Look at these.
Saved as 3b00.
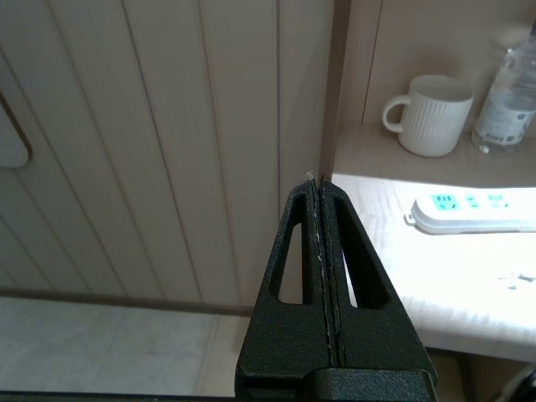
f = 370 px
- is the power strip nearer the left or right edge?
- right
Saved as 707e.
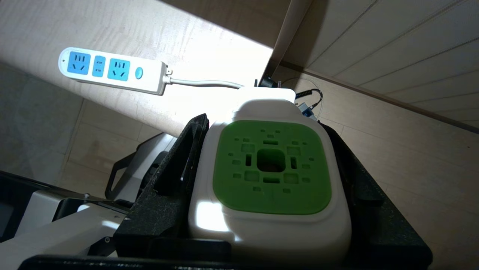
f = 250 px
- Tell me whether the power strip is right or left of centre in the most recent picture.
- left
